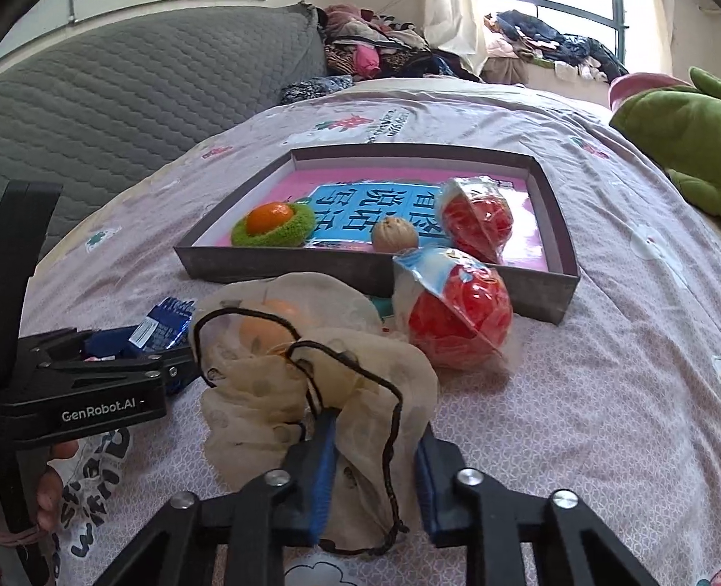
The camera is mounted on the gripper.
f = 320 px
Operator: hey which is further back, the spot at [348, 449] or the spot at [575, 326]
(1) the spot at [348, 449]
(2) the spot at [575, 326]
Robot: 2
Operator: hey which is further back, the spot at [644, 294] or the spot at [454, 312]
(1) the spot at [454, 312]
(2) the spot at [644, 294]
Robot: 2
Operator: hey which is further back, the spot at [464, 516] or the spot at [129, 176]
(1) the spot at [129, 176]
(2) the spot at [464, 516]
Robot: 1
Operator: If I'm looking through this camera, how far away is the spot at [356, 305]?
(1) 24.6 cm
(2) 11.9 cm
(3) 50.7 cm
(4) 5.8 cm
Robot: 2
Operator: How far is the spot at [129, 176] away from the spot at [454, 312]?
(1) 33.3 cm
(2) 87.3 cm
(3) 53.9 cm
Robot: 2
